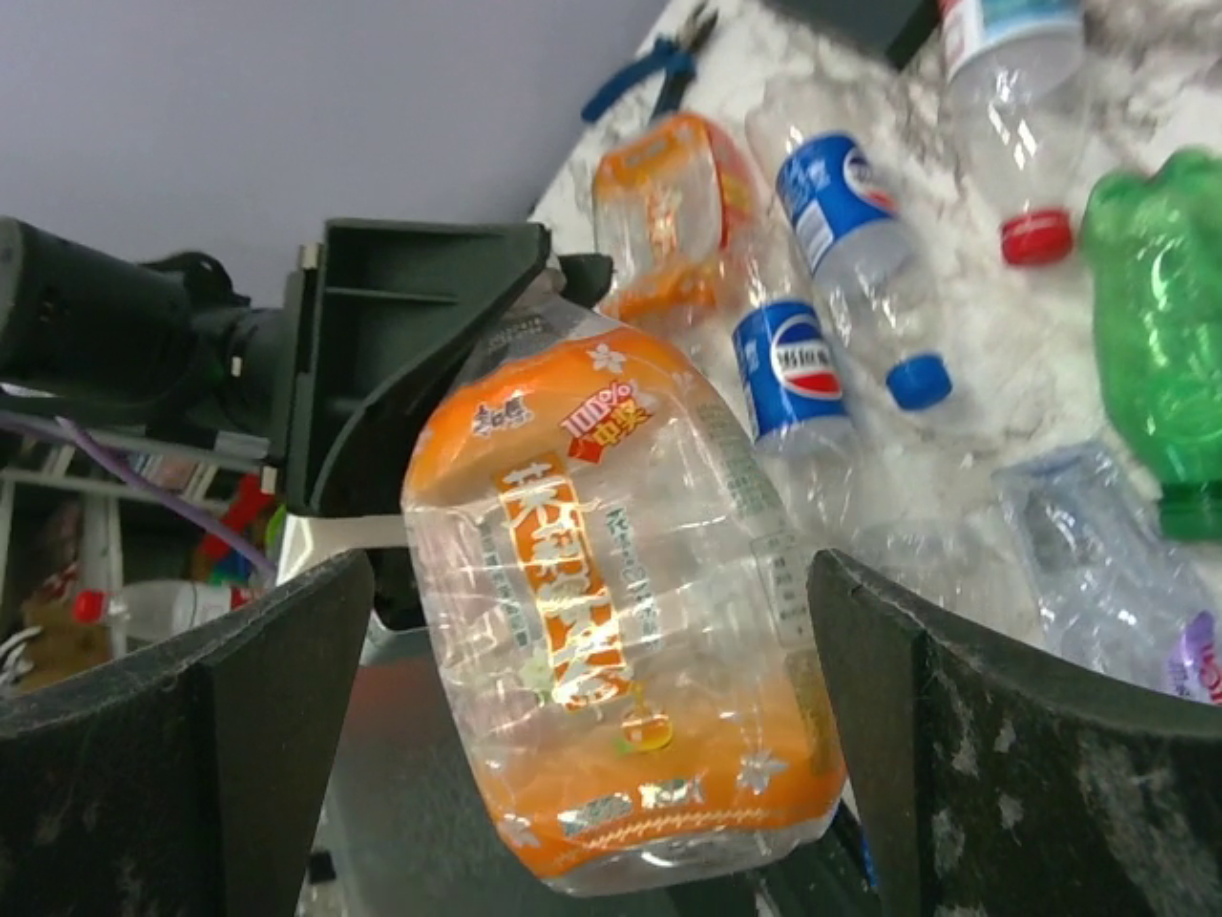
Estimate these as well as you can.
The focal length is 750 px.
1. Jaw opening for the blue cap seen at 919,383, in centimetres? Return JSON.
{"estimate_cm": 2.8}
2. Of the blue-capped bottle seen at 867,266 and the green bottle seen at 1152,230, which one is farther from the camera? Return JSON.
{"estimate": "blue-capped bottle"}
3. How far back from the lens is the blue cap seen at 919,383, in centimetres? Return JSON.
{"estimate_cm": 38.4}
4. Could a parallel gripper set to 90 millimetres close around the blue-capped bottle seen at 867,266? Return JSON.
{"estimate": true}
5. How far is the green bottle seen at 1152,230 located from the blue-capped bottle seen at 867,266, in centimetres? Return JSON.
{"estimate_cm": 13.7}
